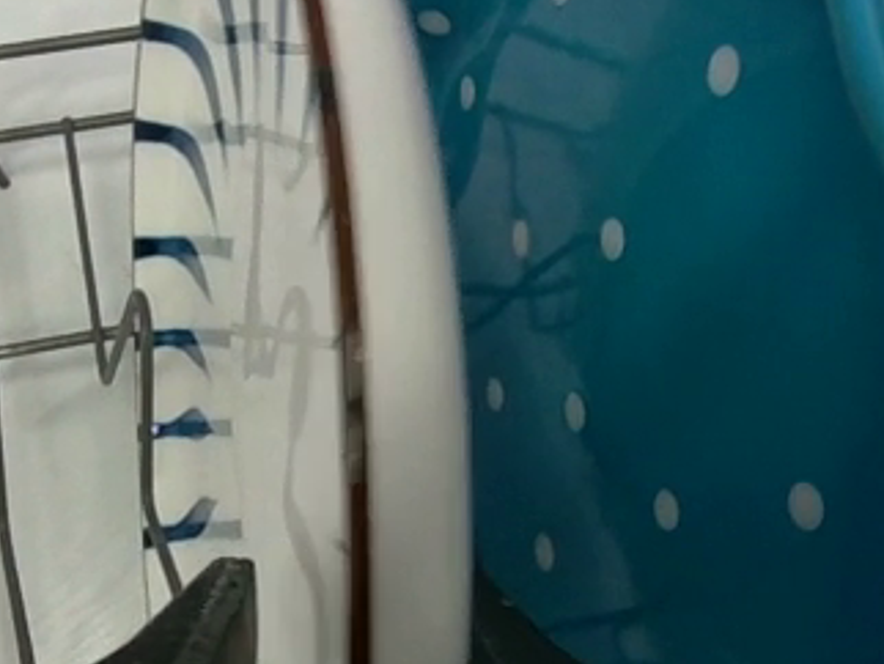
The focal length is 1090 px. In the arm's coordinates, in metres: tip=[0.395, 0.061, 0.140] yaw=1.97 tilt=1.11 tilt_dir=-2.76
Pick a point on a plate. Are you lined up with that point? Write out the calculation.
Plate: at (361, 500)
Where the gripper would land if lowered straight down: (342, 585)
Gap right in the image ≈ 0.001 m
Gap up in the image ≈ 0.002 m
Image right, in the arm's axes = (cos(yaw), sin(yaw)) = (cos(1.97), sin(1.97)) = (-0.389, 0.921)
Image up, in the arm's axes = (-sin(yaw), cos(yaw)) = (-0.921, -0.389)
Move = gap right × image right + gap up × image up = 0.001 × (-0.389, 0.921) + 0.002 × (-0.921, -0.389) = (-0.002, 0.000) m
Target = tip + move = (0.395, 0.061) + (-0.002, 0.000) = (0.393, 0.061) m
Length of the move = √((-0.002)² + 0.000²) = 0.002 m
Lined up (within 0.02 m)? 0.002 < 0.02, so yes
